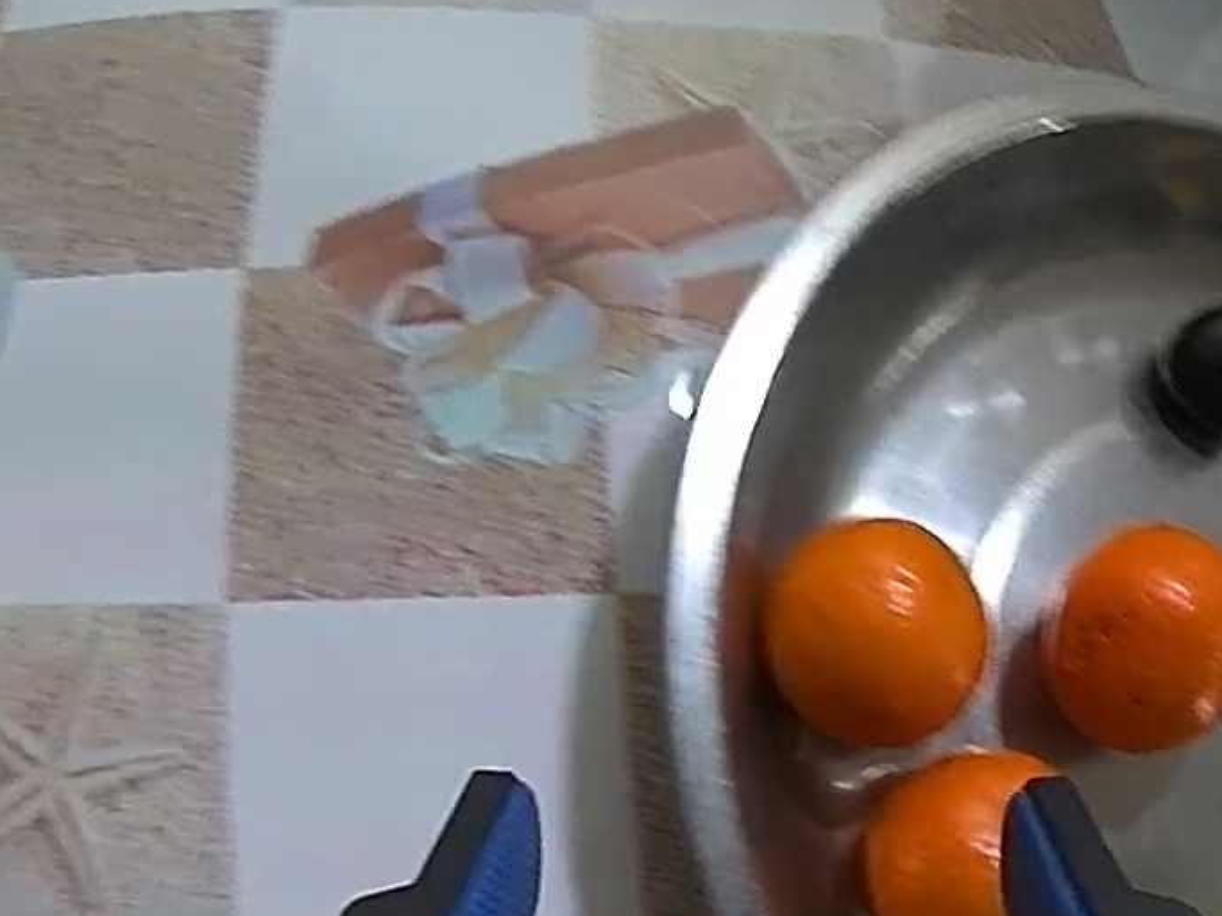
Of the steel bowl at (954, 333) and the orange at (875, 632), which sits deeper in the scene?
=> Between the steel bowl at (954, 333) and the orange at (875, 632), the more distant from the lens is the steel bowl.
The orange at (875, 632) width (metres)?
=> The real width of the orange at (875, 632) is roughly 0.034m.
